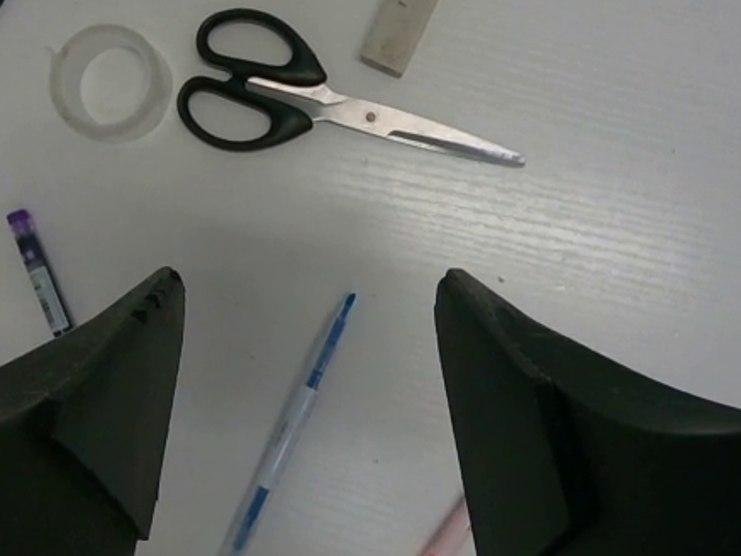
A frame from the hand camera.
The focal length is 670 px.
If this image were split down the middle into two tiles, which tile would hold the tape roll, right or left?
left
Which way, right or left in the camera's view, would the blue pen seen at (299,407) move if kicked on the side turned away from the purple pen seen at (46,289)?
left
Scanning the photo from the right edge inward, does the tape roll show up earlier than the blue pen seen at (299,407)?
no
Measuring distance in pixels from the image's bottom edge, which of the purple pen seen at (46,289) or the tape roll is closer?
the purple pen
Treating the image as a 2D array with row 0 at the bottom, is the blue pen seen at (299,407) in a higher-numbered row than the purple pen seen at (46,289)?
no
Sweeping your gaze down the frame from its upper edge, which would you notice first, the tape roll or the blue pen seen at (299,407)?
the tape roll
